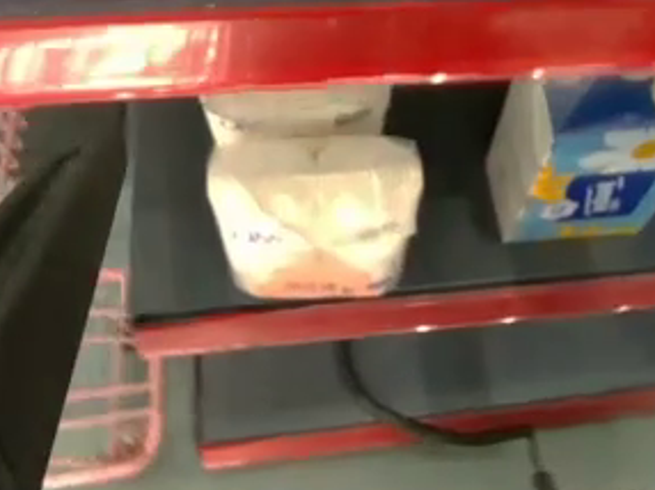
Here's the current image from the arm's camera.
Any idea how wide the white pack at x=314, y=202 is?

15.5 cm

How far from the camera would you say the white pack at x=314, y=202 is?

58.3 cm

